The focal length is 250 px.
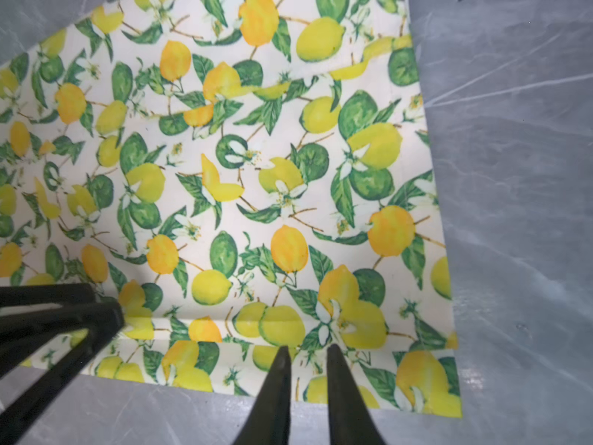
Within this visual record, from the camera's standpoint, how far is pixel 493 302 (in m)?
0.119

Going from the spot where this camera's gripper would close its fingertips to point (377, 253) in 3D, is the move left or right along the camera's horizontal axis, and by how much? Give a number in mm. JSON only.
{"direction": "right", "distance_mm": 35}

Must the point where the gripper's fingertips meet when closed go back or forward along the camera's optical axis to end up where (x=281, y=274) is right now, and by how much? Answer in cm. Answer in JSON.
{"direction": "forward", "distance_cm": 3.9}

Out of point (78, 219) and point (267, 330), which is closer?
point (267, 330)

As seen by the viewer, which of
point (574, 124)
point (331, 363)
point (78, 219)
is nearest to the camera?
point (331, 363)

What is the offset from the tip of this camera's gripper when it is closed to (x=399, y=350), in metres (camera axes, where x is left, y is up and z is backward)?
(-0.044, -0.007, -0.018)

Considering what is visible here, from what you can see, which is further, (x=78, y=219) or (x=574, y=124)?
(x=78, y=219)

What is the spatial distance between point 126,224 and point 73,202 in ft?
0.143

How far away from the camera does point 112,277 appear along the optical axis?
16.6 cm

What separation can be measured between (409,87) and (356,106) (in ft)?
0.088

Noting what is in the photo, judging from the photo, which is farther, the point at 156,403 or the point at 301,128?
the point at 156,403

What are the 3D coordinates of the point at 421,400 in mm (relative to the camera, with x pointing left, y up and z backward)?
(-58, -77, -115)

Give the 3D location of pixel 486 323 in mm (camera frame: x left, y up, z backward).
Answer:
(-94, -46, -119)

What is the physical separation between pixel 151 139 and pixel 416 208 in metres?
0.153

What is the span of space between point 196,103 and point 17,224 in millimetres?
166

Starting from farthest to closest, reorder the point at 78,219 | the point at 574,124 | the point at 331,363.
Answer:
1. the point at 78,219
2. the point at 574,124
3. the point at 331,363

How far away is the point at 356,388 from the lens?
72 mm

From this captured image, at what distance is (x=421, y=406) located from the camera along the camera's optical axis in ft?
0.376

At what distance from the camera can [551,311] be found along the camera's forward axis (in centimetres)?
11.2

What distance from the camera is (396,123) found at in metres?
0.122

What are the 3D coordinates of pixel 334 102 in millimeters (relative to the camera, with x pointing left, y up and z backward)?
(-21, 61, -133)

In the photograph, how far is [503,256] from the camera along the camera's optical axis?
0.388 ft

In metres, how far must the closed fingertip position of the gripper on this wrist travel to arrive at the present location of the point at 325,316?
0.033

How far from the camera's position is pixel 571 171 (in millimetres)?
111

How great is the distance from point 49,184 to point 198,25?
14.3 cm

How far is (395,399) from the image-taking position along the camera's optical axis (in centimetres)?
11.8

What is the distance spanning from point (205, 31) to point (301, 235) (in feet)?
0.404
